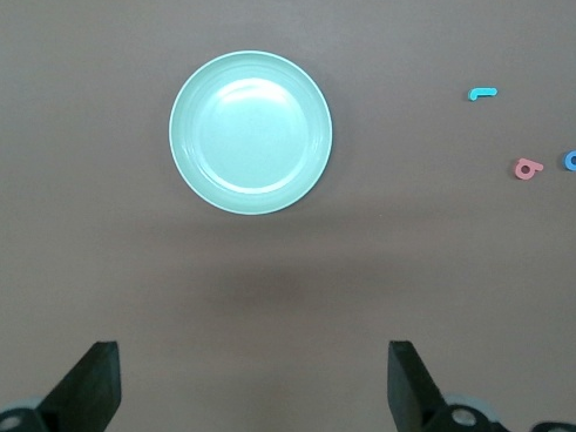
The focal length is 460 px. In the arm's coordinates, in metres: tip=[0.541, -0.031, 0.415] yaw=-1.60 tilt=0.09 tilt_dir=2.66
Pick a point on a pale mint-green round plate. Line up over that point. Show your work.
Pale mint-green round plate: pixel (250, 132)
Spot straight below the gripper: (289, 171)
Error right in the picture ≈ -0.047 m
Error up in the picture ≈ 0.051 m
Picture right, in the arm's axes = (cos(yaw), sin(yaw)) = (cos(-1.60), sin(-1.60)) = (-0.029, -1.000)
Picture up, in the arm's axes = (-sin(yaw), cos(yaw)) = (1.000, -0.029)
Move = error right × picture right + error up × picture up = -0.047 × (-0.029, -1.000) + 0.051 × (1.000, -0.029) = (0.052, 0.046) m
Goal = tip + move = (0.541, -0.031) + (0.052, 0.046) = (0.593, 0.015) m
Length of the move = √(0.052² + 0.046²) = 0.069 m
Lined up to begin with (within 0.02 m)? 0.069 ≥ 0.02, so no
